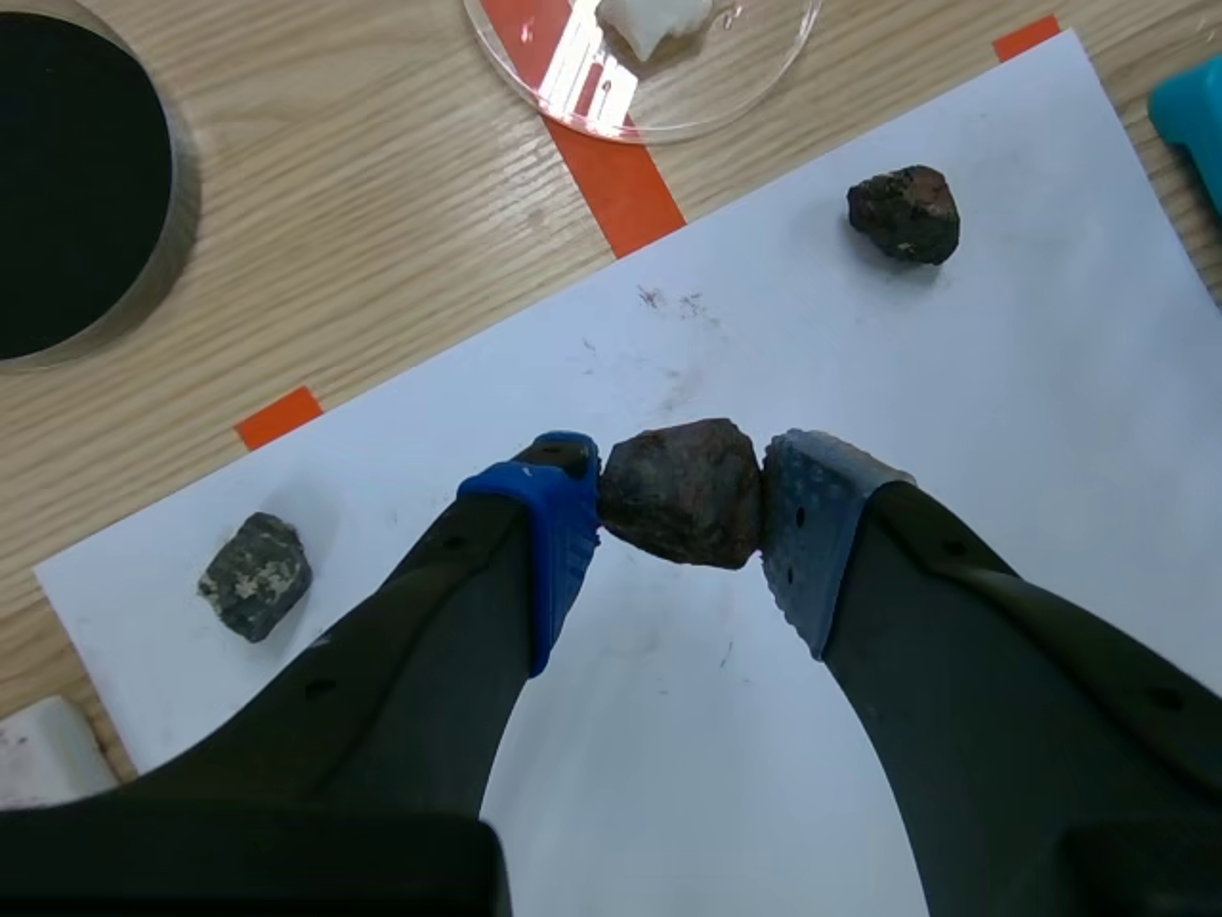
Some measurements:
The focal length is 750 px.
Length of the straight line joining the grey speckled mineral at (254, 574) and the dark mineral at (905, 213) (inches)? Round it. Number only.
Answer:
7
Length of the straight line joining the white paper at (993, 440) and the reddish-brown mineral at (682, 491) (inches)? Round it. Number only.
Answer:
4
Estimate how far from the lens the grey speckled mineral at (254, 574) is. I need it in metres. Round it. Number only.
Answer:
0.16
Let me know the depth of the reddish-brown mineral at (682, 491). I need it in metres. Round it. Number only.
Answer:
0.13
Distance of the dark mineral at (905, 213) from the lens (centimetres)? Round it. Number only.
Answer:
17
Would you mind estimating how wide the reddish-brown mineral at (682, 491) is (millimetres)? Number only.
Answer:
30
